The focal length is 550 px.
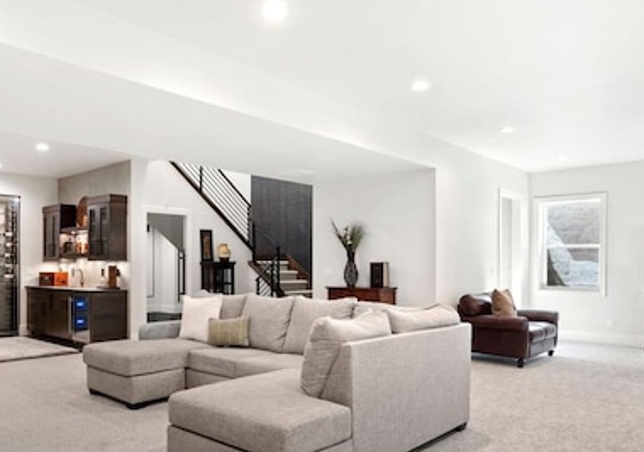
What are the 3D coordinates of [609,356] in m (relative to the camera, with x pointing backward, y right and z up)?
(-7.46, 3.66, -1.71)

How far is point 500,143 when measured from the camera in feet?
24.8

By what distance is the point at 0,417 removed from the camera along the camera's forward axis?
12.6 ft

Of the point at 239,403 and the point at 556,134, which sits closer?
the point at 239,403

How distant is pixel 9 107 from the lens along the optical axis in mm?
3958

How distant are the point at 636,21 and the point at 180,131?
11.4ft

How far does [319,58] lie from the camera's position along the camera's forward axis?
14.7 feet

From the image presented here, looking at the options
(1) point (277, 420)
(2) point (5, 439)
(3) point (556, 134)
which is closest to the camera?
(1) point (277, 420)

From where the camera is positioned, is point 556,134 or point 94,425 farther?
point 556,134

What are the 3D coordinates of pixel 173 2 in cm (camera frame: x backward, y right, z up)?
(-342, -92, 135)

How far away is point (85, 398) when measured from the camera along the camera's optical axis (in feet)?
14.6

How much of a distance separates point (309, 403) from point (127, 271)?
17.9 feet

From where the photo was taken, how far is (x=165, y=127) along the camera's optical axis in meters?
4.81

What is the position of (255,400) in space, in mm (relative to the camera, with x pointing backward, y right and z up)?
(-2831, -359, -932)

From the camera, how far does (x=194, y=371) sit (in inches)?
178

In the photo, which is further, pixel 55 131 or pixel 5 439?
pixel 55 131

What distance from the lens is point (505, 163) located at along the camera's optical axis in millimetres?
8981

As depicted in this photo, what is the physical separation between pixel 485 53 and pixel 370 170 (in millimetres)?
2853

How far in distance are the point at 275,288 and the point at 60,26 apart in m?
7.01

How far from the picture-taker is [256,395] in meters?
2.93

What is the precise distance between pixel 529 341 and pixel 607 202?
365 centimetres

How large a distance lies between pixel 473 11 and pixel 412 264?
3967 mm

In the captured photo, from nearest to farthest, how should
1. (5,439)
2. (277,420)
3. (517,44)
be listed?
(277,420)
(5,439)
(517,44)
